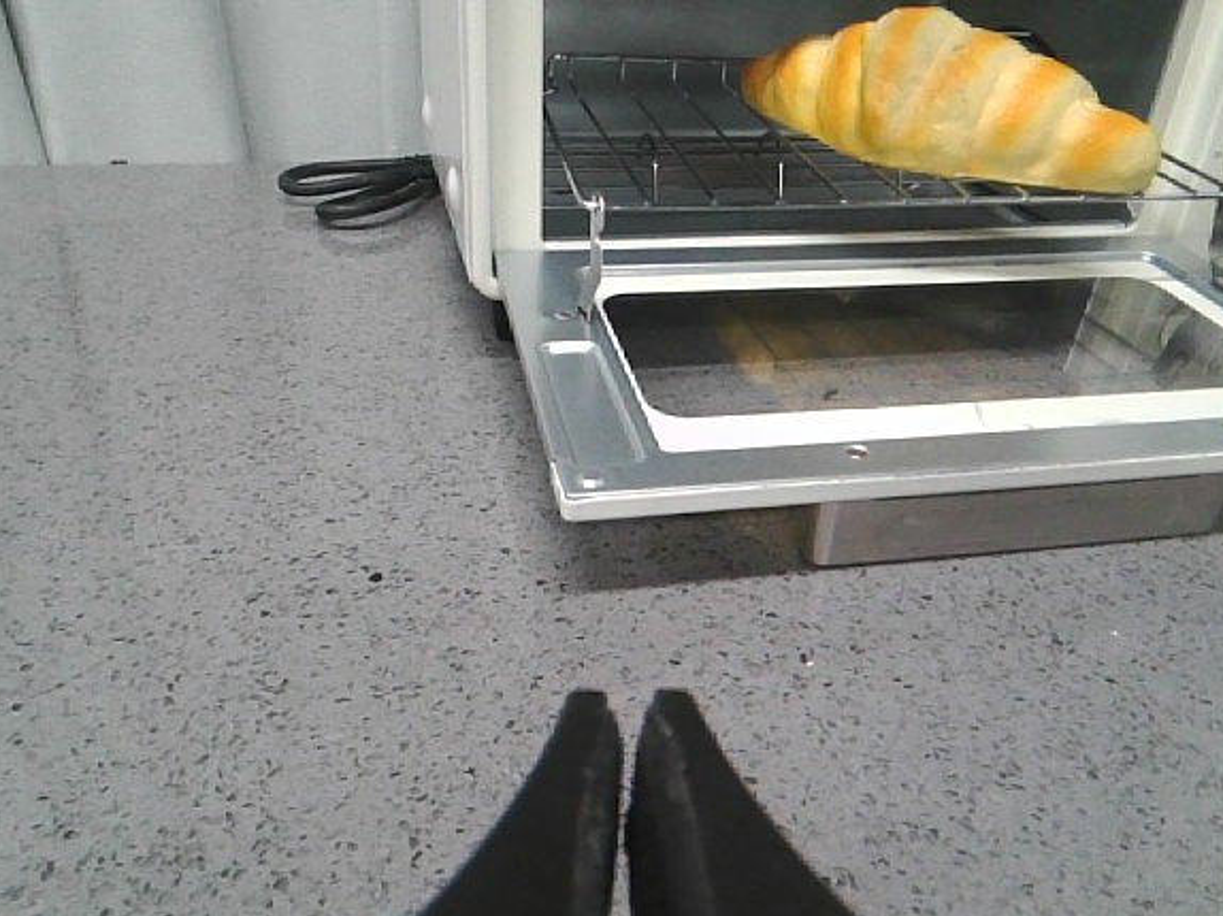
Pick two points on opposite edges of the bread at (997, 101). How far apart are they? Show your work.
Actual span ≈ 14.9 cm
Edge pixels: (756, 59), (1149, 128)
Span in the image = sqrt((1149 - 756)^2 + (128 - 59)^2) = 399 px
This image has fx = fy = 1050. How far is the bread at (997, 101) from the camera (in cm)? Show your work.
Depth = focal length * actual span / span in the image = 1050 * 14.9 / 399 = 39.2 cm
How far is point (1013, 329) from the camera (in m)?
0.45
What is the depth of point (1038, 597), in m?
0.30
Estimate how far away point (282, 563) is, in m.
0.29
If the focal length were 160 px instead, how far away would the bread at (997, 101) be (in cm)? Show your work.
Depth = focal length * actual span / span in the image = 160 * 14.9 / 399 = 6.0 cm
